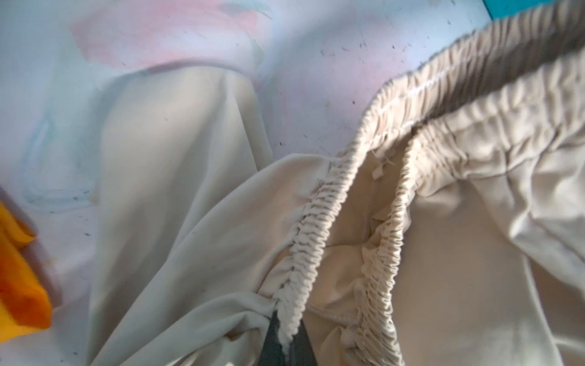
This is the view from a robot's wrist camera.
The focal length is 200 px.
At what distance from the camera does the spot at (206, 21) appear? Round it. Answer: Approximately 0.20 m.
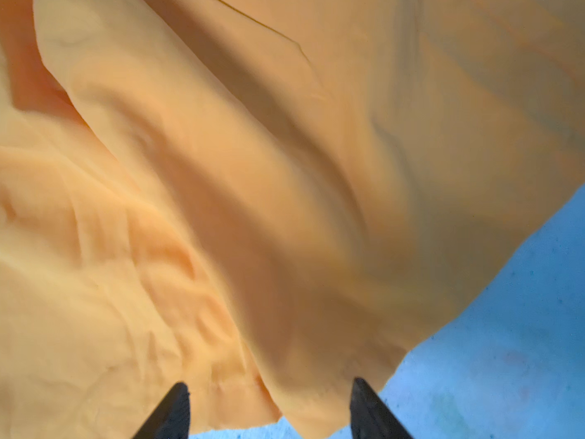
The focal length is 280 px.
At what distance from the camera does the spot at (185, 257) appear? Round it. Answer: Approximately 0.16 m.
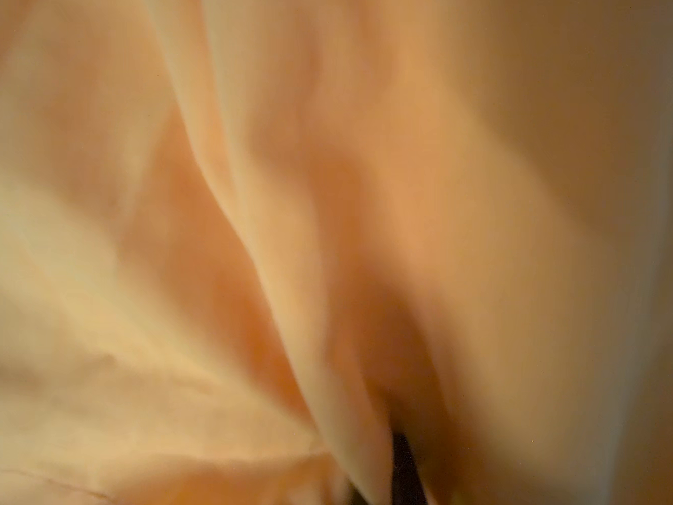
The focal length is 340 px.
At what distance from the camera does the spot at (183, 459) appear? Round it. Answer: Approximately 0.10 m.
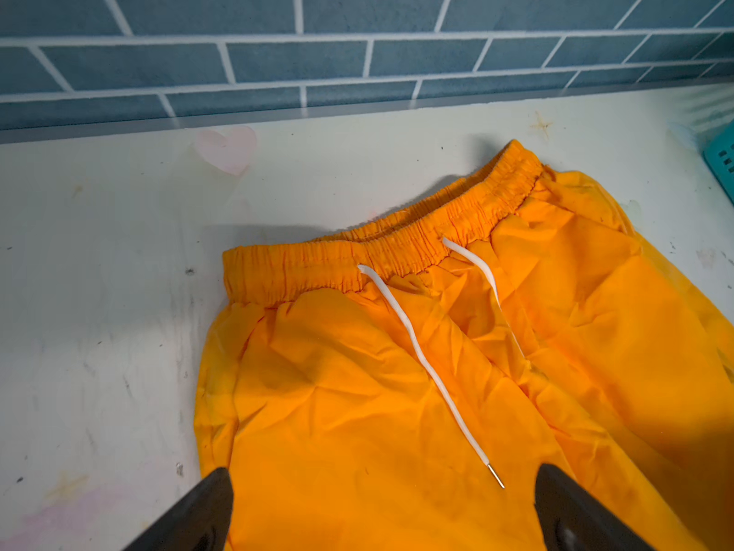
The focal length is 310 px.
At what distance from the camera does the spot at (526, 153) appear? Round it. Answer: Approximately 0.32 m.
